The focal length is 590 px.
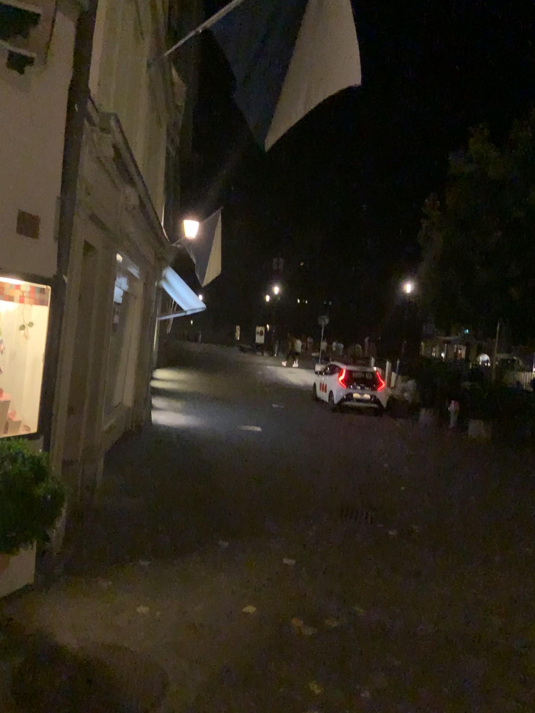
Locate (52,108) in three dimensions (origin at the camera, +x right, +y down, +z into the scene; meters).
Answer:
(-1.28, -1.44, 3.57)

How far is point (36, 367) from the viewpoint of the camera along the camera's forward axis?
147 inches

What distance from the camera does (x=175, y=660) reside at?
9.91 ft

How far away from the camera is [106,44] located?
15.0 feet

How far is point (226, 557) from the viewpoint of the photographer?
4625 millimetres

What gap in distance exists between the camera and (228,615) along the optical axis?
142 inches

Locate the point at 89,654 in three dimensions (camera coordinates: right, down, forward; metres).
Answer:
(-0.89, 1.53, 2.97)

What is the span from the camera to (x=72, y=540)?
4625 millimetres

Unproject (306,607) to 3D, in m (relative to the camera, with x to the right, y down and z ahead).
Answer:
(0.26, 1.68, 3.84)

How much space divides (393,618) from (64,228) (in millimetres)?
3265

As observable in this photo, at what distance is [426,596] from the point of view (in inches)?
166

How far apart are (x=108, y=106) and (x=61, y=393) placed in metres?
2.27

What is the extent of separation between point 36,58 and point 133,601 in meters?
3.22

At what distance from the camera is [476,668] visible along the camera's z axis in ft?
10.8

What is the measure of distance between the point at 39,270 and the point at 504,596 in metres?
3.96

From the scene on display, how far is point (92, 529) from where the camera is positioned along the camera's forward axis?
493 centimetres
